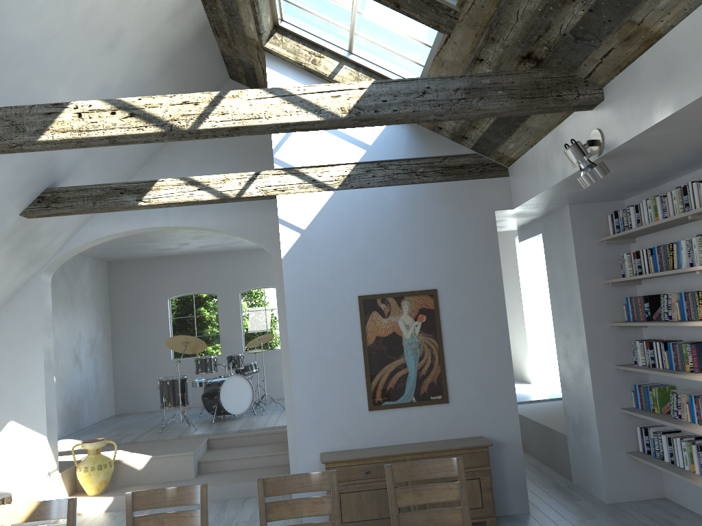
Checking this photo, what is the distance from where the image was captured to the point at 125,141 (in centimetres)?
379

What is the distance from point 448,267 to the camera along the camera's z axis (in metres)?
5.67

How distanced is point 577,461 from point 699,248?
2692 millimetres

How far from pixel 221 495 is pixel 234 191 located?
3.51 metres

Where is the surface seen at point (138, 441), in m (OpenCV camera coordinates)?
(-2.91, 2.45, 8.33)

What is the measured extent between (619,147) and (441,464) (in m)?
2.22

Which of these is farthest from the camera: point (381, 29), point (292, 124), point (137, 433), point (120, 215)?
point (137, 433)

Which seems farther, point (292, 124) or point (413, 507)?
point (413, 507)

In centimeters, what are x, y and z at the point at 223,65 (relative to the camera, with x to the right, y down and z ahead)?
(-140, -217, 666)

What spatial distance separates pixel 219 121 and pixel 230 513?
4344 millimetres

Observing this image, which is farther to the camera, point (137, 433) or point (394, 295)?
point (137, 433)

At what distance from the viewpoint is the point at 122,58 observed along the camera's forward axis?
5.05 meters

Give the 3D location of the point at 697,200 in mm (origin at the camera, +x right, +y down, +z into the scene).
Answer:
(2518, -456, 4417)

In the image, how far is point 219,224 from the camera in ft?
22.6

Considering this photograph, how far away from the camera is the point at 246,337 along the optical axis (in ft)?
39.3

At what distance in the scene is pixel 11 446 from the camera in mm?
6541

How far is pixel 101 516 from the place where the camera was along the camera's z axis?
6.60 metres

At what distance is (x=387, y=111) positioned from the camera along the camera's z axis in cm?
376

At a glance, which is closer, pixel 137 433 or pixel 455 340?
pixel 455 340

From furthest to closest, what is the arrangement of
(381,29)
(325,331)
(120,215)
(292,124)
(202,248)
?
(202,248), (120,215), (325,331), (381,29), (292,124)

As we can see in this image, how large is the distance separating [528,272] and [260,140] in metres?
5.71

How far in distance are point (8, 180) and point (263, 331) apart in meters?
7.34

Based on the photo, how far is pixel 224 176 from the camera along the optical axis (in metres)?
5.67
